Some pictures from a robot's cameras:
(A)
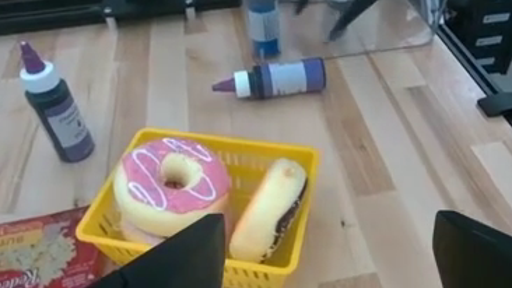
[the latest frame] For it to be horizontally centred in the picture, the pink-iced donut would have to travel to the right.
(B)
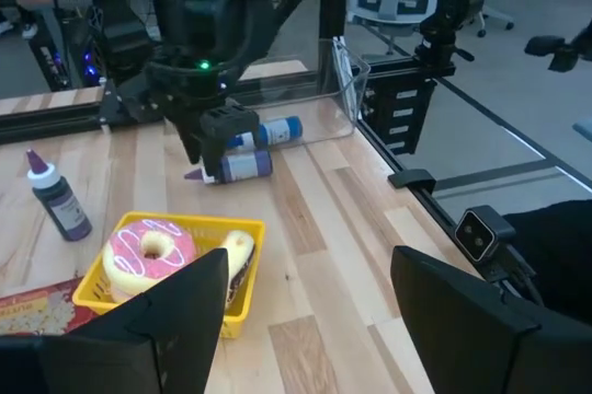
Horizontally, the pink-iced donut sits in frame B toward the left.
